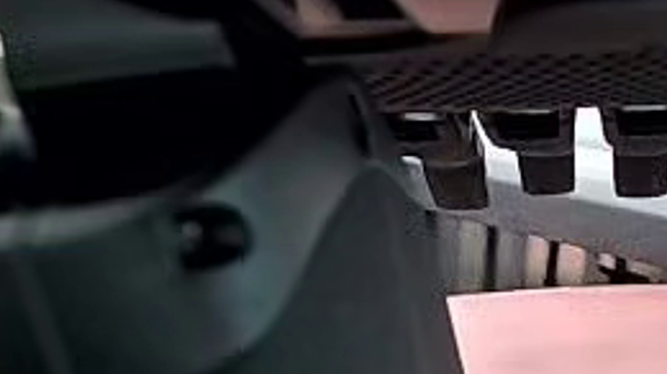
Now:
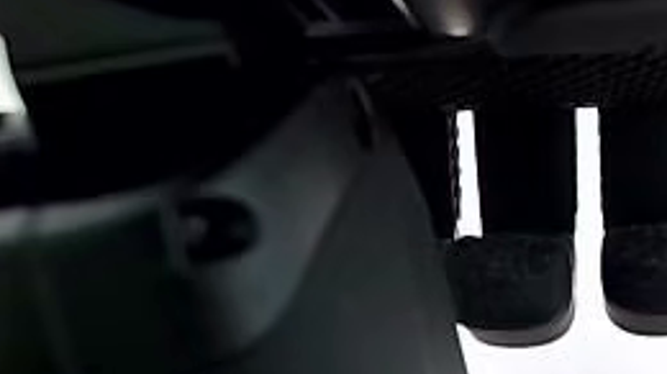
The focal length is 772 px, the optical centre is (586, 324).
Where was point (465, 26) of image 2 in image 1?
on the gripper
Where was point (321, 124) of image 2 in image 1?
on the gripper
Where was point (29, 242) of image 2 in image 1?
on the gripper
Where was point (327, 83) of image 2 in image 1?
on the gripper
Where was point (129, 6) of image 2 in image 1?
on the gripper
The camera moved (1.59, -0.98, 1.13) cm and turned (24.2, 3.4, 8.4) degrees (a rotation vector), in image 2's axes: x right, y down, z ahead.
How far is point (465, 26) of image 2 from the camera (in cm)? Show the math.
Same point in image 1: it moves with the camera, so can't triangulate
Depth by eye ~ 5.9 cm
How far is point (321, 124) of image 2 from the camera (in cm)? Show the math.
Same point in image 1: it moves with the camera, so can't triangulate
Depth by eye ~ 5.1 cm
